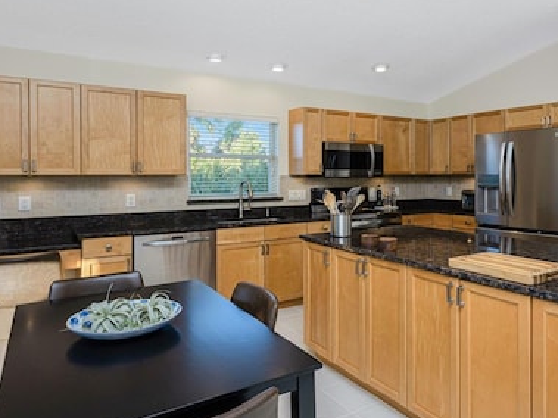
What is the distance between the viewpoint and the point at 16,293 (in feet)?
10.5

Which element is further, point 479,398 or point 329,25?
point 329,25

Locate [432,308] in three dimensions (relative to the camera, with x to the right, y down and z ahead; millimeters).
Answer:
(749, 479, 2100)

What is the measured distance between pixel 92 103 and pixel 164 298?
2.51 meters

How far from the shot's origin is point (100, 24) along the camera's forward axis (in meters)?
3.53

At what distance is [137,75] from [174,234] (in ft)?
5.10

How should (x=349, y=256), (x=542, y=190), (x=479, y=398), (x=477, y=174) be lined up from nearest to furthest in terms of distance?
(x=479, y=398) → (x=349, y=256) → (x=542, y=190) → (x=477, y=174)

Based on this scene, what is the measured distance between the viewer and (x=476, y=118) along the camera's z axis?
5.06m

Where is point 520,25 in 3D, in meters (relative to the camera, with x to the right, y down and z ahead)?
(2.33, -1.77, 3.86)

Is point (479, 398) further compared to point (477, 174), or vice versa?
point (477, 174)

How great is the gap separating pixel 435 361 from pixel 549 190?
243 centimetres

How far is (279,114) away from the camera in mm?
4995

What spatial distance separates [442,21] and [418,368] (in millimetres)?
3039

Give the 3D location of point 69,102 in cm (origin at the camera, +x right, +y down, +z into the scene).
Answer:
(-168, -89, 379)

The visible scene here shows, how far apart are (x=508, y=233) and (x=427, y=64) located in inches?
81.3

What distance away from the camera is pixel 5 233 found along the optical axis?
388cm

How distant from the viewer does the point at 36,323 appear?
1951 millimetres

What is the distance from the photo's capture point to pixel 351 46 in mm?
4172

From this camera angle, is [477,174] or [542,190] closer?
[542,190]

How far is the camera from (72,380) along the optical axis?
4.61ft

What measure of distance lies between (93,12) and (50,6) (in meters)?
0.27

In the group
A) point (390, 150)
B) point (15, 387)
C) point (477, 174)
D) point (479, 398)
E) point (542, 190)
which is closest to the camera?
point (15, 387)

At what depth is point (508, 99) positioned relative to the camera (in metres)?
4.86
